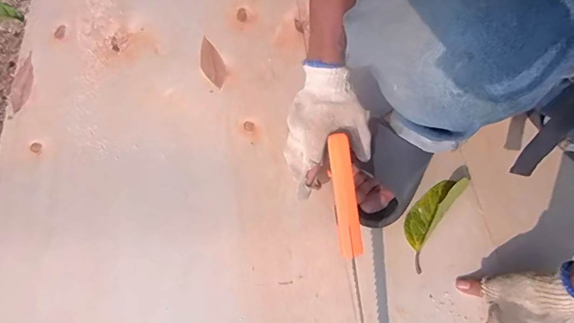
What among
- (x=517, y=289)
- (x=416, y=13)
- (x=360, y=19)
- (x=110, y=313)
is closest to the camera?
(x=416, y=13)

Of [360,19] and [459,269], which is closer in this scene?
[360,19]

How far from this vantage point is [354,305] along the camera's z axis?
524 mm

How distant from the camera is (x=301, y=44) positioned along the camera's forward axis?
0.725 metres

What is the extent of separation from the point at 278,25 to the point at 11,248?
54.5 centimetres

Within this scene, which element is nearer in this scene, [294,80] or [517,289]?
[517,289]

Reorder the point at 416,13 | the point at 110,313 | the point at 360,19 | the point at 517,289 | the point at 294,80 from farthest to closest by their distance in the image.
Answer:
1. the point at 294,80
2. the point at 110,313
3. the point at 517,289
4. the point at 360,19
5. the point at 416,13

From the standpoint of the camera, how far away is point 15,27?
835 mm

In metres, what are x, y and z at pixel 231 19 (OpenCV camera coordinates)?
(-0.101, -0.261, 0.751)

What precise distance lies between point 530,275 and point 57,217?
0.622 meters

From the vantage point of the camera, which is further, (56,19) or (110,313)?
(56,19)

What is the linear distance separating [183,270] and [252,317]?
11.6cm

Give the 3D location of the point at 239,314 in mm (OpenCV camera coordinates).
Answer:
(-61, 198, 530)

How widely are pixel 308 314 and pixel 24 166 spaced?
47.1cm

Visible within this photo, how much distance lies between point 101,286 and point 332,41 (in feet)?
1.446

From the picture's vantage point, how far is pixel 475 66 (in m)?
0.217

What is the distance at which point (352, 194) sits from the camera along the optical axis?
1.546 ft

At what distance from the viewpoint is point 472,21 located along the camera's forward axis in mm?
206

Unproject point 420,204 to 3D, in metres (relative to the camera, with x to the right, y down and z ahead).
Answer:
(0.193, 0.062, 0.591)

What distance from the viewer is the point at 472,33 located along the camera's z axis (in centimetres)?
20.7

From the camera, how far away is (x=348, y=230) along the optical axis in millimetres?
467

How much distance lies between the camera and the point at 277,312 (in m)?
0.530

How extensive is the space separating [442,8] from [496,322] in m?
0.428
